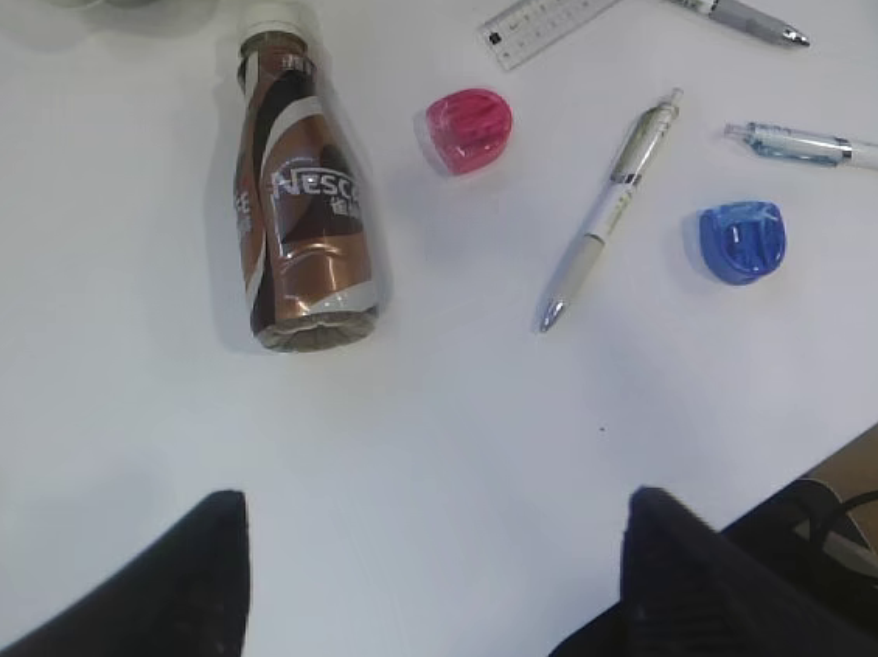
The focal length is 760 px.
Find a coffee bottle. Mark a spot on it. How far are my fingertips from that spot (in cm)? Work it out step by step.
Where the fingertips would meet: pixel (438, 544), depth ≈ 12.0 cm
Coffee bottle: pixel (303, 244), depth ≈ 32.7 cm
Forward = object depth − fingertip depth = 32.7 − 12.0 = 20.7 cm
Right of the fingertips ≈ -5.4 cm
Down from the fingertips ≈ -7.4 cm
Straight-line distance = √(forward² + right² + down²) = √(20.7² + (-5.4)² + (-7.4)²) = 22.6 cm
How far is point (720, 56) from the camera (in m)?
0.412
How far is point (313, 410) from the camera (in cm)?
37.1
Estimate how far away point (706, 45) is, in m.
0.414
